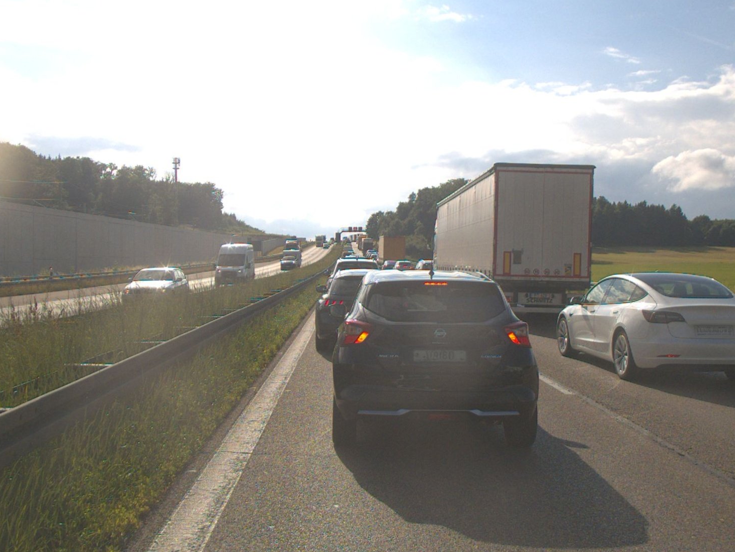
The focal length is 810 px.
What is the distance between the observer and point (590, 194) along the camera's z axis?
21.0m

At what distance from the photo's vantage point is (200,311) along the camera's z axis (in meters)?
12.2

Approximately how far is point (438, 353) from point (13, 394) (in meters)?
3.13

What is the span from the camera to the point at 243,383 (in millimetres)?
10098

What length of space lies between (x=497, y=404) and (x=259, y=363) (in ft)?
20.7

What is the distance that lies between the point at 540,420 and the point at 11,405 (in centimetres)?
432

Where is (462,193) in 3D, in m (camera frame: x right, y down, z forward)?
(3.19, -2.65, 27.26)

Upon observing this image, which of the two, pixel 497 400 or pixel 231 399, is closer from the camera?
pixel 497 400

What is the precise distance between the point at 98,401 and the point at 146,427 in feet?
1.28

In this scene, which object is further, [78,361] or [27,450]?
[78,361]

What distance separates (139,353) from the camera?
7.37 meters

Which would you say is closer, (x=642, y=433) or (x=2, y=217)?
(x=642, y=433)

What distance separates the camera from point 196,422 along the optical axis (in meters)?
7.43

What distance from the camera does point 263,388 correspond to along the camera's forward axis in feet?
33.1

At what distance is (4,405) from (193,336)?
14.9 ft

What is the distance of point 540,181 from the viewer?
20885 mm

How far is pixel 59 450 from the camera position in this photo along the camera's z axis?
5170mm

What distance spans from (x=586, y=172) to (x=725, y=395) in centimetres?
1175

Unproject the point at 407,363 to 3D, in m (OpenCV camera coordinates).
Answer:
(0.32, 0.66, 6.42)

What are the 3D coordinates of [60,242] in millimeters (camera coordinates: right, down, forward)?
(-26353, -2791, 69608)

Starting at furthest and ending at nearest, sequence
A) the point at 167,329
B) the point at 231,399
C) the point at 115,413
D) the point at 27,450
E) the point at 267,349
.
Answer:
the point at 267,349, the point at 167,329, the point at 231,399, the point at 115,413, the point at 27,450

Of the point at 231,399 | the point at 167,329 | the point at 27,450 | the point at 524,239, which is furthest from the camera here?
the point at 524,239

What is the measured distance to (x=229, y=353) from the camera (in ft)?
33.1
